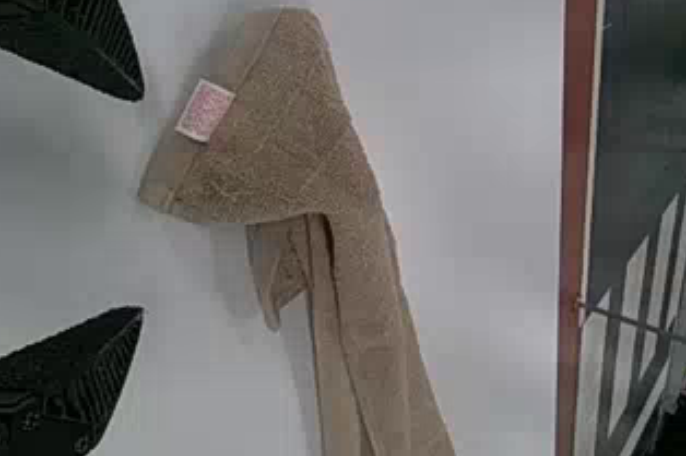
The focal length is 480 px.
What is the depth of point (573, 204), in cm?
285.8
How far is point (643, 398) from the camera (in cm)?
581.1
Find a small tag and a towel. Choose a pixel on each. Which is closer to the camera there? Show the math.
Small tag: at (213, 99), depth ≈ 22.3 cm
Towel: at (276, 177), depth ≈ 24.7 cm
Comparison: 22.3 < 24.7
Answer: small tag
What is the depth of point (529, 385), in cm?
63.3
